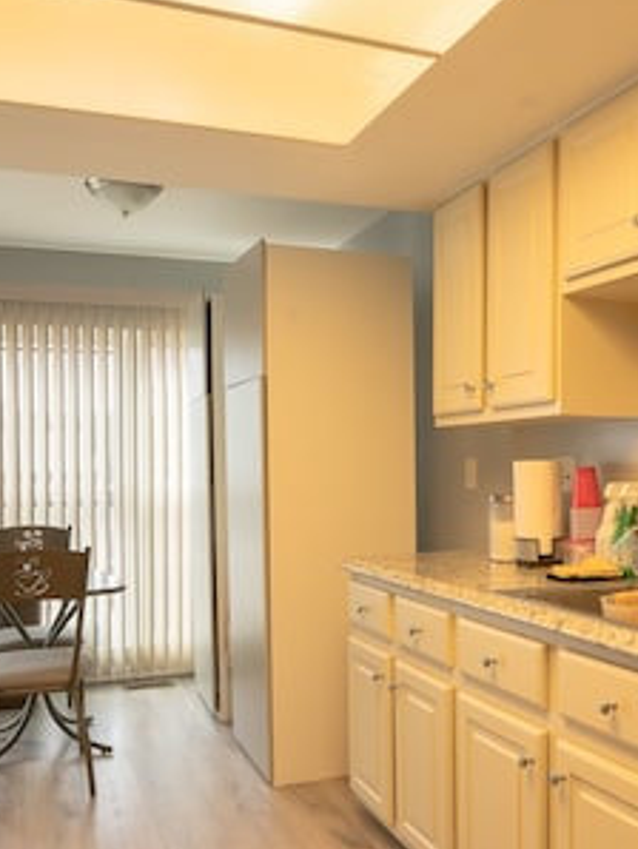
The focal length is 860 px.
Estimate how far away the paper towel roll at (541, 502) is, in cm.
266.6
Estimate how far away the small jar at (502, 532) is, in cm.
284.2
